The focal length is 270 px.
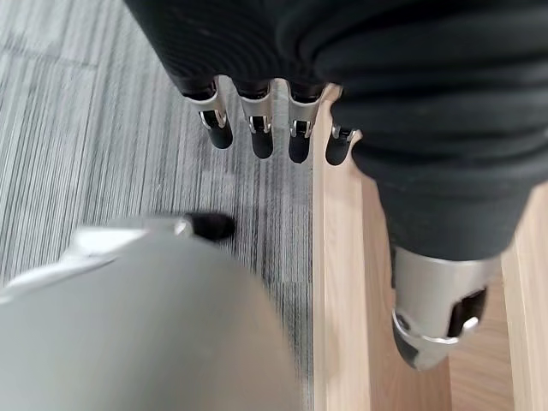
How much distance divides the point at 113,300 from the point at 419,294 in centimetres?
15.9

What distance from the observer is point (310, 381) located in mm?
638

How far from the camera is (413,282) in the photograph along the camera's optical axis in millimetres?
64

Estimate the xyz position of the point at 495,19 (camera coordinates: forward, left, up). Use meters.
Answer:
(0.035, -0.028, 0.026)

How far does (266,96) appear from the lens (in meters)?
0.146

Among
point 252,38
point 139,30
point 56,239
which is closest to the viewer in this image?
point 252,38

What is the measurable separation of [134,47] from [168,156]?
27.9cm

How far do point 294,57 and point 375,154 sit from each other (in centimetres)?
3.0

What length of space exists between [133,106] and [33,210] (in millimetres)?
297

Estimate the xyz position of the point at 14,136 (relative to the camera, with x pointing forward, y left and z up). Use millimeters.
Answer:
(544, 533, 168)

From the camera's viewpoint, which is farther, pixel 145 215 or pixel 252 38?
pixel 145 215

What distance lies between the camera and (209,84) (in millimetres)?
116

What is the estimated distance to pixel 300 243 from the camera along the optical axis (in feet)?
2.289

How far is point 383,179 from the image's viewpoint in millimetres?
56

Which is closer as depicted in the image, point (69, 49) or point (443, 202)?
point (443, 202)

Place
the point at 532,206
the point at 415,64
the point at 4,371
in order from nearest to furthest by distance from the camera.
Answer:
the point at 415,64
the point at 4,371
the point at 532,206

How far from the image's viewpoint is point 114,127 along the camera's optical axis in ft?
1.987

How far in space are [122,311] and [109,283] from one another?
0.96 inches

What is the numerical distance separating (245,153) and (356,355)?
1.807 ft

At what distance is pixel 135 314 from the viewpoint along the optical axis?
0.494 feet

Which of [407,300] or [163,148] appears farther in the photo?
[163,148]

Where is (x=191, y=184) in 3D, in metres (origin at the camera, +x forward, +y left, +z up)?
(0.634, 0.207, 0.083)

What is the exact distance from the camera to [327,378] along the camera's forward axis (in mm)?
585
